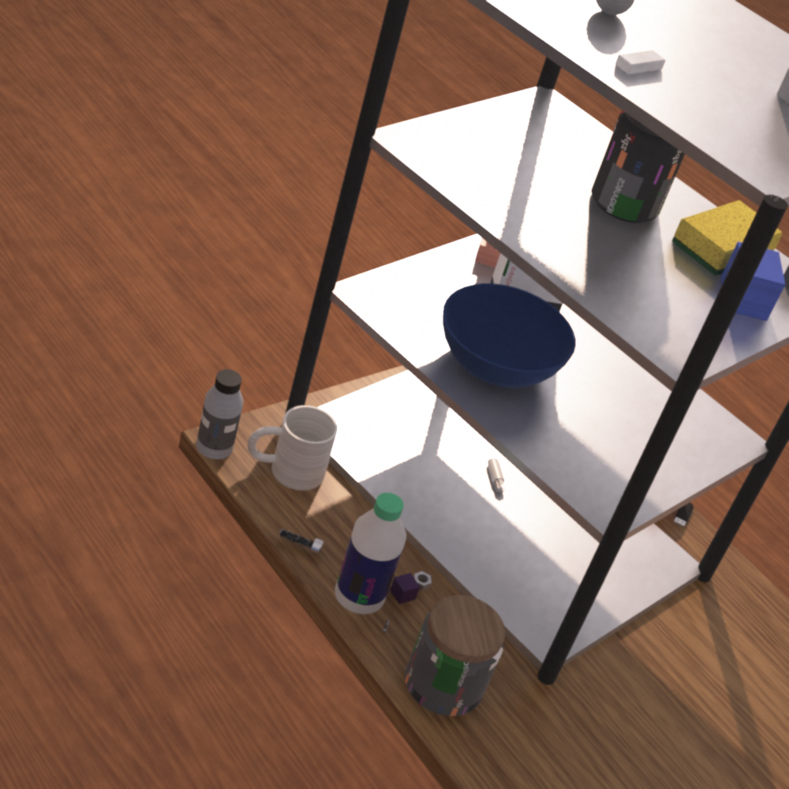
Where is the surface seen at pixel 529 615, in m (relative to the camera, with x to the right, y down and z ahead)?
(0.155, 0.252, 1.650)

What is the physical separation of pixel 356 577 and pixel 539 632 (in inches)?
8.85

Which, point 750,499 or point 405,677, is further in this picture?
point 750,499

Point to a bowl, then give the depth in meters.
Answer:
[506, 334], 1.669 meters

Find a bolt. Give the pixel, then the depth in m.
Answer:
(304, 541), 1.654 m

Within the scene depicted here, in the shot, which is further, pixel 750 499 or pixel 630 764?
pixel 750 499

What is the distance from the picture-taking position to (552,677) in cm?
158.6

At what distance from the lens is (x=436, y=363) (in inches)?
63.59

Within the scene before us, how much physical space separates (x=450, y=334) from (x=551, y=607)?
1.140 ft

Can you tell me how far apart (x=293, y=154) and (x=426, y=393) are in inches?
76.55

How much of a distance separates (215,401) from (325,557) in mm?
223

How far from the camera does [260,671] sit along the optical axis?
2.462 meters

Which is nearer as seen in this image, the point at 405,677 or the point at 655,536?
the point at 405,677

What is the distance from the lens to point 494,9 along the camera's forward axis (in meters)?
1.357

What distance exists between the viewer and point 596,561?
1.471 metres

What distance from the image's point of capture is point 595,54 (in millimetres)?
1328

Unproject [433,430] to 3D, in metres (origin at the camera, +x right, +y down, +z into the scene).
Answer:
(0.050, 0.046, 1.853)

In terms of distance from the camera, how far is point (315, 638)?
254.3 cm

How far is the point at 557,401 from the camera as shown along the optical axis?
5.298 feet
